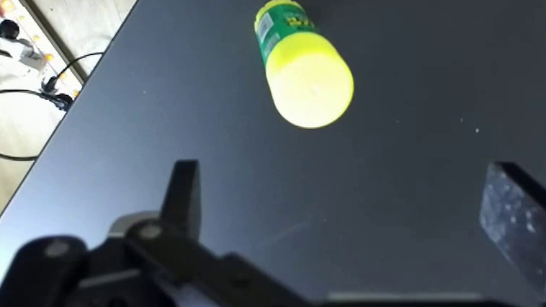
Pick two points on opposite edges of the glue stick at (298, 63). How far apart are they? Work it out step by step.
True size ≈ 2.9 cm
Edges: (268, 86), (329, 41)
Size in the image = sqrt((329 - 268)^2 + (86 - 41)^2) = 76 px
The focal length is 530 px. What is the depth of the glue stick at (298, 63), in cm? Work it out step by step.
Depth = focal length * true size / size in the image = 530 * 2.9 / 76 = 20.2 cm
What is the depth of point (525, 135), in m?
0.335
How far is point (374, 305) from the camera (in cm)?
9.6
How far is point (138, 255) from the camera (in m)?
0.109
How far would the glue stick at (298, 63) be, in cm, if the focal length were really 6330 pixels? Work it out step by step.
Depth = focal length * true size / size in the image = 6330 * 2.9 / 76 = 241.5 cm
